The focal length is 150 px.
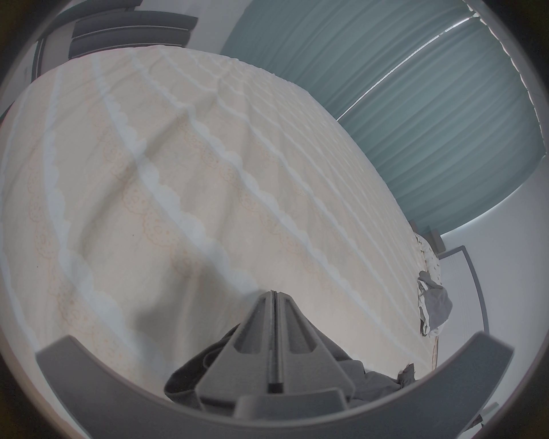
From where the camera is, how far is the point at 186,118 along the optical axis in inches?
5.13

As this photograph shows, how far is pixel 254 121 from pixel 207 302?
24.3 centimetres

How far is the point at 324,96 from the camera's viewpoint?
1.05 m

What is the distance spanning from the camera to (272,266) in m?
0.12

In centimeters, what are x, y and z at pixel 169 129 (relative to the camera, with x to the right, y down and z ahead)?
(-10.1, -8.7, 11.3)

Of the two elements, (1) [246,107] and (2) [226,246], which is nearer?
(2) [226,246]

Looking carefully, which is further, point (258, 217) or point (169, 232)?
point (258, 217)

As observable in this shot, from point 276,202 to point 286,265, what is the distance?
0.215ft

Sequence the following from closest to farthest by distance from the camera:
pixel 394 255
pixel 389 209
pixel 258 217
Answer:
pixel 258 217 < pixel 394 255 < pixel 389 209

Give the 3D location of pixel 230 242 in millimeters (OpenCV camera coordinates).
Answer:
(-33, 17, 109)

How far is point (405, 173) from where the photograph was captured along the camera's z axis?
3.593 ft

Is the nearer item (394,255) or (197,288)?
(197,288)

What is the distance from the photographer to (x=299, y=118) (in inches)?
13.96

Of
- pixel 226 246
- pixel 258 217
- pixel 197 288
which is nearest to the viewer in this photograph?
pixel 197 288

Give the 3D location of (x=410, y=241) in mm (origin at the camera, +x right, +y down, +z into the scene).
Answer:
(810, 129, 680)

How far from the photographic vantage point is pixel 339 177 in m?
0.31

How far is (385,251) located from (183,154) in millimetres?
424

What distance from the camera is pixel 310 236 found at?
0.17m

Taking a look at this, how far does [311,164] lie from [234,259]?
0.701 ft

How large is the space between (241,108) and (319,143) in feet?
0.71

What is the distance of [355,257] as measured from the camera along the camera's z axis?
207 millimetres

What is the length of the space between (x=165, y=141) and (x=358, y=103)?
149.8 centimetres

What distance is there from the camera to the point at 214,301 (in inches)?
3.34
